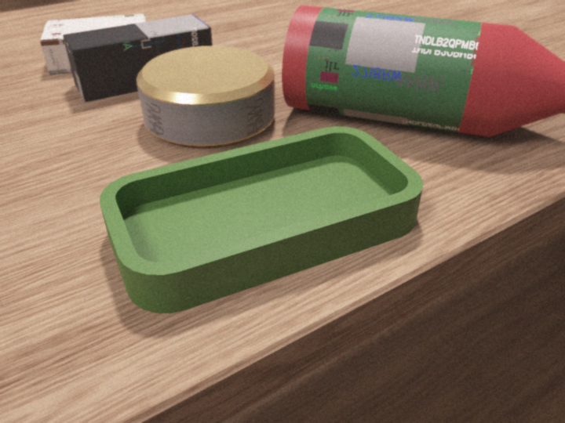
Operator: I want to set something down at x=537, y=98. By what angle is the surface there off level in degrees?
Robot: ~84 degrees
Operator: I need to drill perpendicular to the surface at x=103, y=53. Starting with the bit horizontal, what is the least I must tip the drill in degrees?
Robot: ~0 degrees
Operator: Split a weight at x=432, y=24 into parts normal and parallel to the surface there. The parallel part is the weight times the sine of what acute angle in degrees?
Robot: ~10 degrees
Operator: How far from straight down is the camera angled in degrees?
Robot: ~53 degrees
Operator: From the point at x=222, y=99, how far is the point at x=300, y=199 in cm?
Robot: ~7.9 centimetres
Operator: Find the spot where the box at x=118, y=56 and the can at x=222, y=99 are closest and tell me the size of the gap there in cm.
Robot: ~2.1 centimetres
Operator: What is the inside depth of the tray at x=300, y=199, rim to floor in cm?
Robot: ~1.5 centimetres
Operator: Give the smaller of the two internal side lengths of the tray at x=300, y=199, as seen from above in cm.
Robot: ~6.3 centimetres
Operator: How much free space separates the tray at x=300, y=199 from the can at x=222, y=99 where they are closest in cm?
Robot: ~3.6 centimetres
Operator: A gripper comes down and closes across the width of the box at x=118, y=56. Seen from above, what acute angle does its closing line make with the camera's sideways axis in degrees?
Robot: ~62 degrees
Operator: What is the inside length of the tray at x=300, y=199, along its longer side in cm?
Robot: ~13.0 centimetres
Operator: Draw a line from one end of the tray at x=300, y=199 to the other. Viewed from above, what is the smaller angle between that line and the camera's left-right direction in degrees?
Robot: ~26 degrees
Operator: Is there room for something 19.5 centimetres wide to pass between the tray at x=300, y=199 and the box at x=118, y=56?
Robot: no
